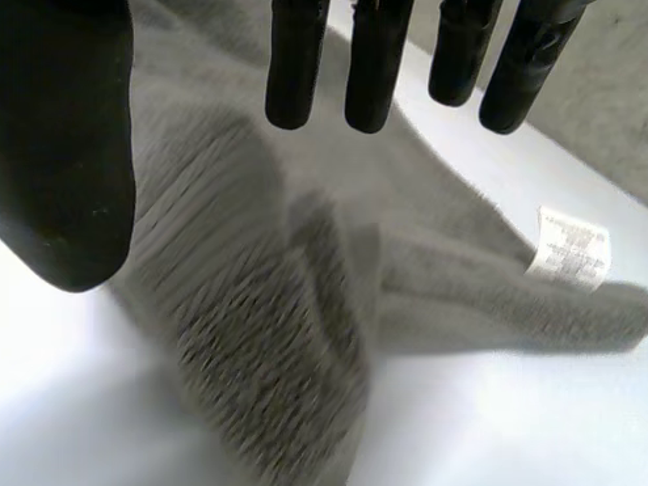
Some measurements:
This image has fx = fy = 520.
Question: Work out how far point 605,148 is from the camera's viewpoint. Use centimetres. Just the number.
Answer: 66.2

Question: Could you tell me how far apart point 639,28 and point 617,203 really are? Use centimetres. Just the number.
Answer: 20.7

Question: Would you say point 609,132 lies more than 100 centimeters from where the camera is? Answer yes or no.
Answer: no

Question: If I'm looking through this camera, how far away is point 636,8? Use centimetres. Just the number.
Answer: 61.2

